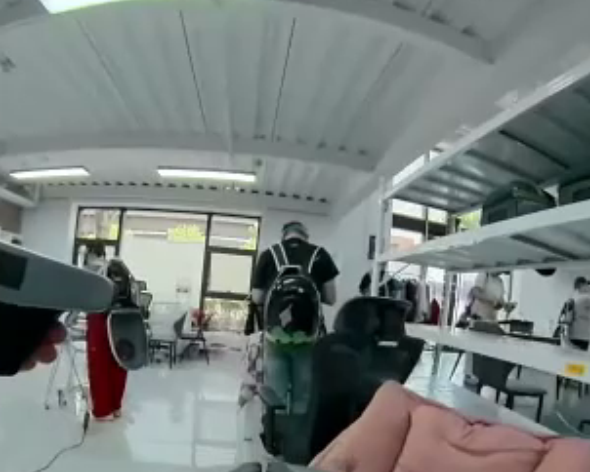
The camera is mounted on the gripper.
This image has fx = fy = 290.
**Question:** What's the camera depth reading for the chair located at (475,457)? Tell me briefly.
**Answer:** Approximately 53 cm.

**Question:** If I drew a straight line from pixel (397,336) to the chair located at (475,457), how long would it be? Tell me briefly.
**Answer:** roughly 51 cm

**Question:** distance from camera to pixel (397,336)? Tell me briefly.
**Answer:** Estimated at 101 cm.

